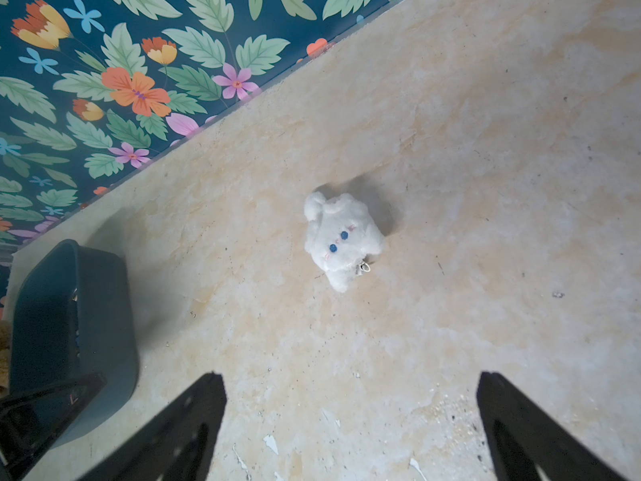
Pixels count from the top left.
the spot at pixel (562, 197) depth: 8.0 inches
true distance the spot at pixel (379, 372) to the spot at pixel (302, 344): 3.2 inches
nearest to cam (the spot at pixel (266, 108)|the spot at pixel (302, 344)): The spot at pixel (302, 344)
the spot at pixel (379, 372) depth value: 9.4 inches
farther item, the spot at pixel (414, 42) vs the spot at pixel (529, 65): The spot at pixel (414, 42)
true distance the spot at pixel (354, 282) to the spot at pixel (414, 42): 10.4 inches
the spot at pixel (354, 282) z-depth: 10.6 inches
